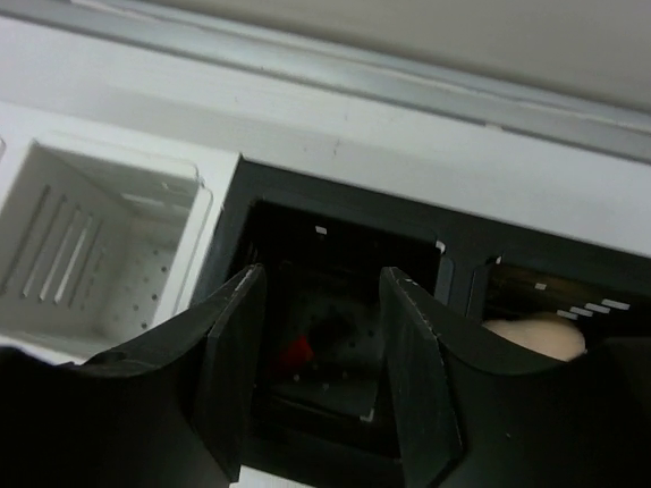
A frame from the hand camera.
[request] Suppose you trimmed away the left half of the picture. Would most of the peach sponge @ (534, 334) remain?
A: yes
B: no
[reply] A
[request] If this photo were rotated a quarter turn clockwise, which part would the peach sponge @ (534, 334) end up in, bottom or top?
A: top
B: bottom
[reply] B
